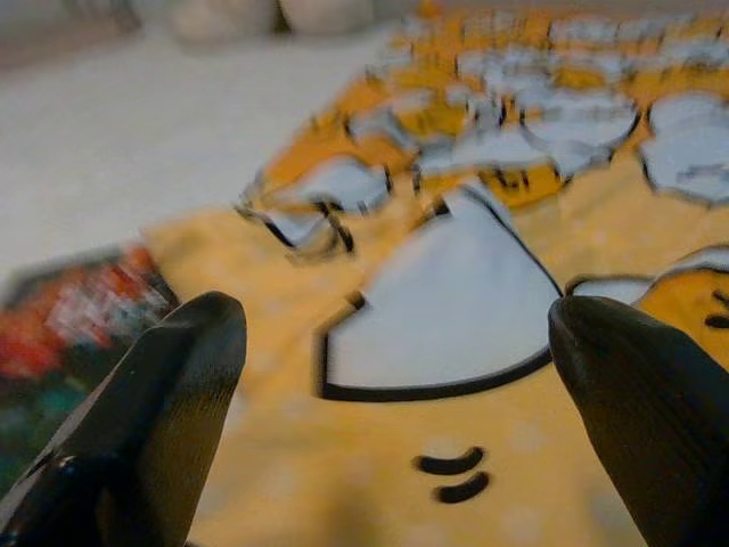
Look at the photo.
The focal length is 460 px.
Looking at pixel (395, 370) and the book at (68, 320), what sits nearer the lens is pixel (395, 370).
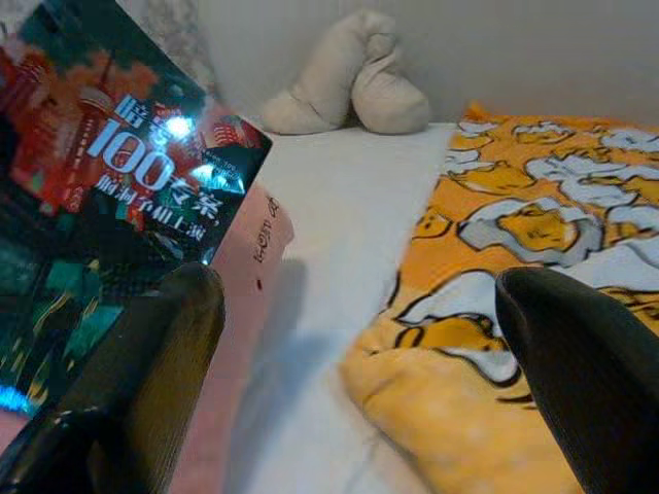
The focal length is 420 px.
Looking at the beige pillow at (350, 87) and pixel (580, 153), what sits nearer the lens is pixel (580, 153).
